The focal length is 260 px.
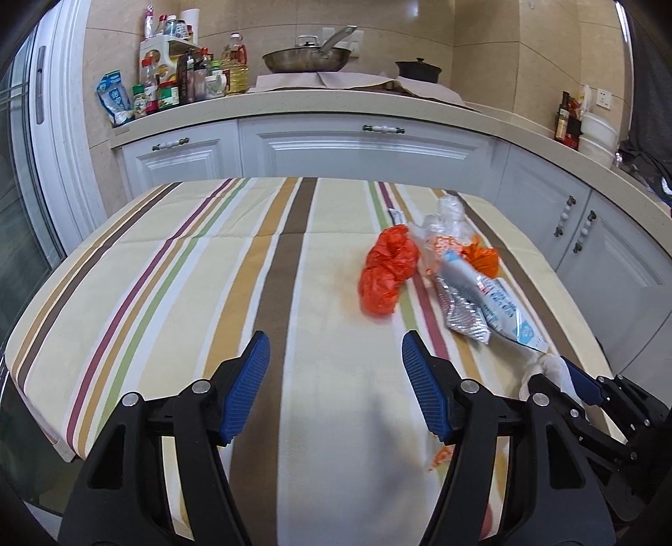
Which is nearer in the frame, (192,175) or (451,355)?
(451,355)

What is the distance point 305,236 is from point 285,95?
1.488 ft

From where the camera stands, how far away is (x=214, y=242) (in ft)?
0.967

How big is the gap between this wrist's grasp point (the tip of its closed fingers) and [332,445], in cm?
7.1

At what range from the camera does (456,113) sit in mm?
589

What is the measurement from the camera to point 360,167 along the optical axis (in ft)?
2.266

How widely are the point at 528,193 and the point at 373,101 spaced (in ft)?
1.683

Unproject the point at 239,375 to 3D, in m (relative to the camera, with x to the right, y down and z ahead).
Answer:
(-0.035, 0.037, 0.083)

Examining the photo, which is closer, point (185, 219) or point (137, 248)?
point (137, 248)

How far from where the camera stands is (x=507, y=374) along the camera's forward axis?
0.167 m

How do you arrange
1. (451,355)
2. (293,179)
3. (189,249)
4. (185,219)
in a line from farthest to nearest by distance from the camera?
1. (293,179)
2. (185,219)
3. (189,249)
4. (451,355)

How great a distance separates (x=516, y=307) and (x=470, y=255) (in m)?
0.087

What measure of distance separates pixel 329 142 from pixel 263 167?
19.3 centimetres

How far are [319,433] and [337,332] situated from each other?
84mm

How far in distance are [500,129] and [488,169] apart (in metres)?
0.155

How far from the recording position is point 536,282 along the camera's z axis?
0.258 metres

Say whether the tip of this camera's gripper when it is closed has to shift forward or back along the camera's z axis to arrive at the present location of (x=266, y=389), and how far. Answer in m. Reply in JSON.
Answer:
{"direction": "forward", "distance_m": 0.030}

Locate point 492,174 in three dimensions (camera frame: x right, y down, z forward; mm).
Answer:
(529, -331, 724)

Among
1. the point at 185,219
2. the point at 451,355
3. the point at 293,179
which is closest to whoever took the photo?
the point at 451,355

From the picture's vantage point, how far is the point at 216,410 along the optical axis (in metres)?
0.066

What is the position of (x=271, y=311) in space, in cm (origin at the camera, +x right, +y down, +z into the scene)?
(-5.7, 3.4, 21.7)

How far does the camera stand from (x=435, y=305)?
0.753 ft

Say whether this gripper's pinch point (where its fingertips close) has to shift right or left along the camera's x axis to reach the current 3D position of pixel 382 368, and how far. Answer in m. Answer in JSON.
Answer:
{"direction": "right", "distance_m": 0.034}

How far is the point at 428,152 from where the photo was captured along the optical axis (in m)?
0.684

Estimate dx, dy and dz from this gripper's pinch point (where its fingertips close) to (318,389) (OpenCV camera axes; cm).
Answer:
(-1.2, 4.5, 3.3)

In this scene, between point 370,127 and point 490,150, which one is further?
point 490,150

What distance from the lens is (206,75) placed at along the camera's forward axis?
53.2 cm
